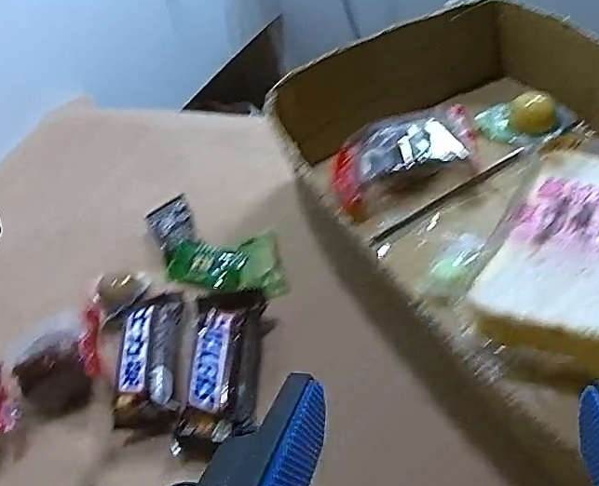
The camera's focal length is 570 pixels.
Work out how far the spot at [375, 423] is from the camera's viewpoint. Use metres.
0.233 m
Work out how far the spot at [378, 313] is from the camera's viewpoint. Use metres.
0.270 m
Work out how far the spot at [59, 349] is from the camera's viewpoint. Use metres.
0.277 m
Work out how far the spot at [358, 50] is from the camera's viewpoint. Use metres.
0.320 m
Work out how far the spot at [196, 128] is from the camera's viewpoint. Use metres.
0.424 m
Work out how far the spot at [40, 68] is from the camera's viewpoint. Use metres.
0.529 m
